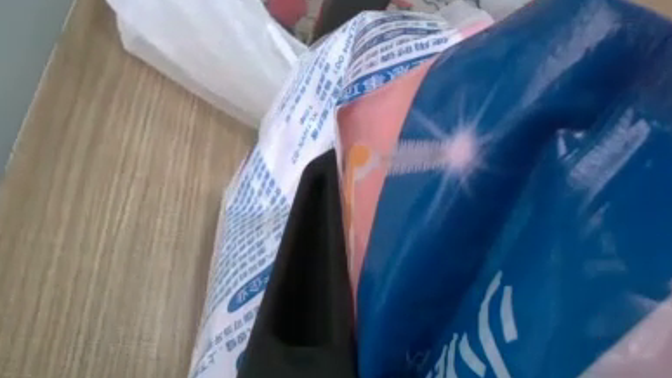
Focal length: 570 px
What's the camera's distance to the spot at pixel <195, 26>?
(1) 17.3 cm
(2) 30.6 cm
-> (2) 30.6 cm
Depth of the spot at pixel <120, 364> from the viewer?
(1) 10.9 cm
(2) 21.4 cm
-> (2) 21.4 cm
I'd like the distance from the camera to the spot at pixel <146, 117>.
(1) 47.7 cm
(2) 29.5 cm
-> (2) 29.5 cm
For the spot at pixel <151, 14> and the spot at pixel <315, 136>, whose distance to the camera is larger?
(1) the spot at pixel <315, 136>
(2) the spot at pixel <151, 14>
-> (2) the spot at pixel <151, 14>
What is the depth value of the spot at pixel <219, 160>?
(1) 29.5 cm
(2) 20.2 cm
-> (1) 29.5 cm
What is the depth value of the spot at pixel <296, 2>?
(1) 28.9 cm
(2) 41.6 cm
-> (2) 41.6 cm
